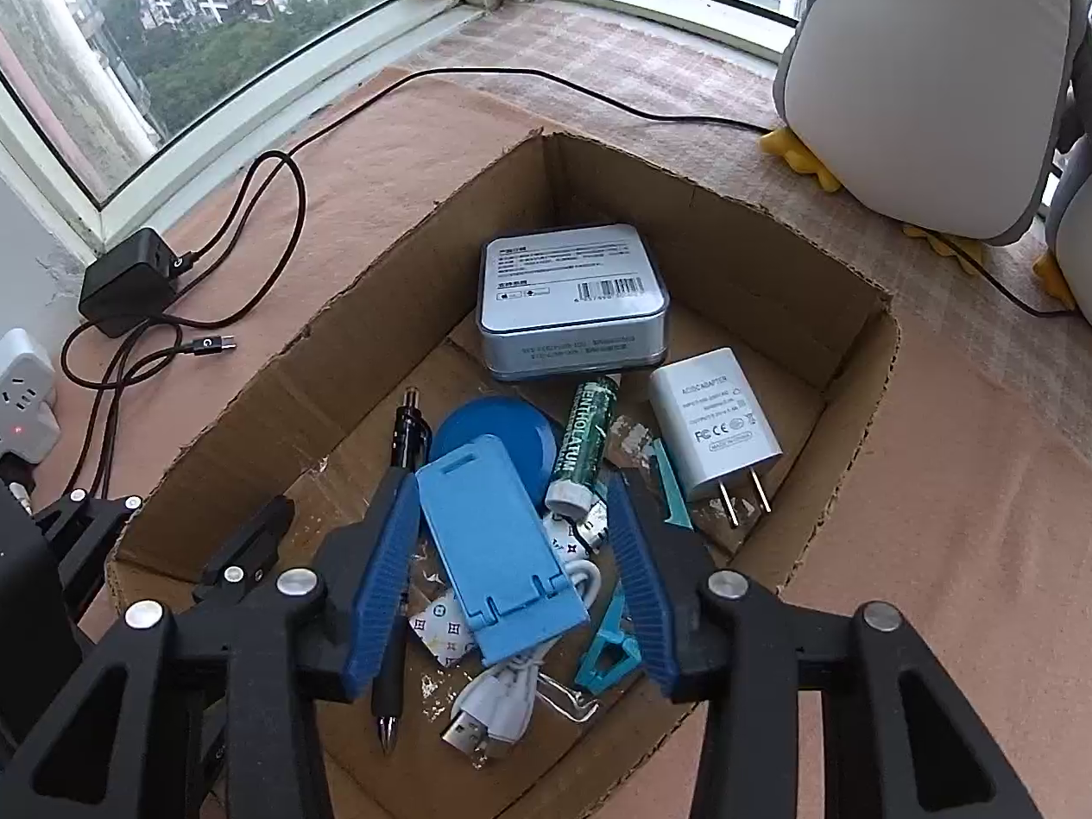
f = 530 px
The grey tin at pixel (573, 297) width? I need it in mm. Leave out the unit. 70
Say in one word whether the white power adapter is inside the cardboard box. Yes
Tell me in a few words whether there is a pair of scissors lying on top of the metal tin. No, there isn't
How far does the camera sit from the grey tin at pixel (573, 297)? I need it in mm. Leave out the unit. 189
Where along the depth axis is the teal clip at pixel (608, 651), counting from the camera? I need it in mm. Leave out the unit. 156
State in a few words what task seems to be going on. Picking items from a cardboard box
